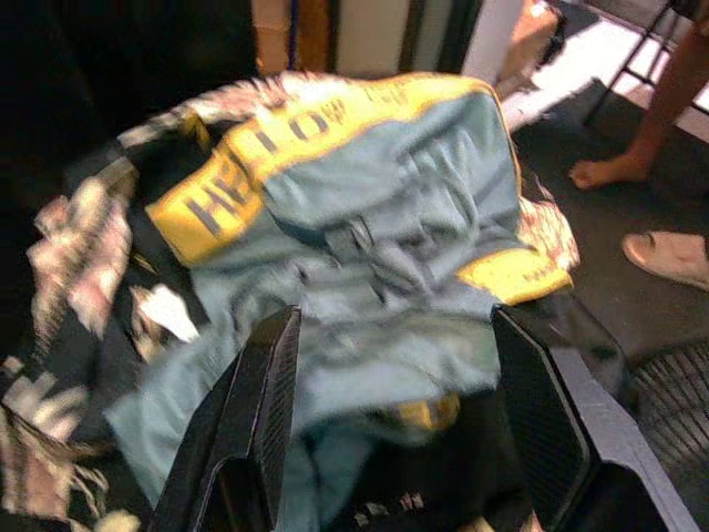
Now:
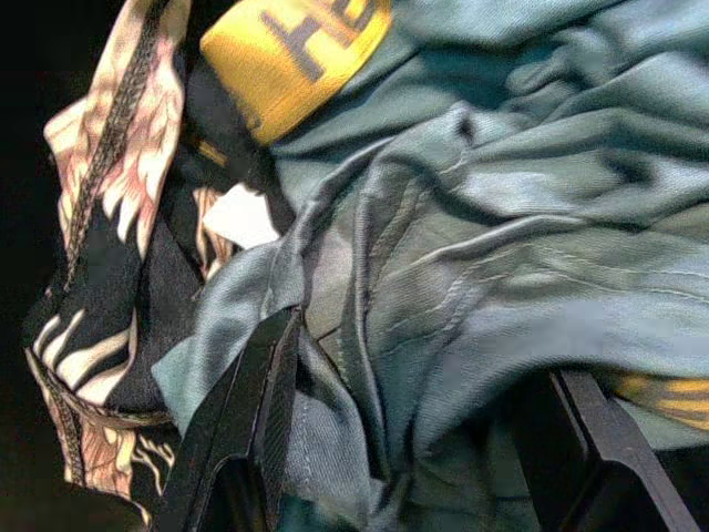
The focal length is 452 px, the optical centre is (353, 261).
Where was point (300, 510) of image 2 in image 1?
hidden
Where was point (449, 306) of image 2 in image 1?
hidden
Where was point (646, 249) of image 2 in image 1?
[381, 347]
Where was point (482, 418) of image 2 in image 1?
[303, 434]
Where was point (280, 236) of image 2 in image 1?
[197, 335]
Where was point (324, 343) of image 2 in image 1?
hidden
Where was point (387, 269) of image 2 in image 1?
hidden
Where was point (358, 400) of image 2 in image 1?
hidden
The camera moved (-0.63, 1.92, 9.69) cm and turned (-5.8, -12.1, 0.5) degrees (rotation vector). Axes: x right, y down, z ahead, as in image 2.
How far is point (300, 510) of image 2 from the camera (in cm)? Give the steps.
Match in image 1: hidden, so can't triangulate
Estimated depth ≈ 10.1 cm
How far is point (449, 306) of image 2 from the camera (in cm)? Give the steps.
Match in image 1: hidden, so can't triangulate
Estimated depth ≈ 9.4 cm
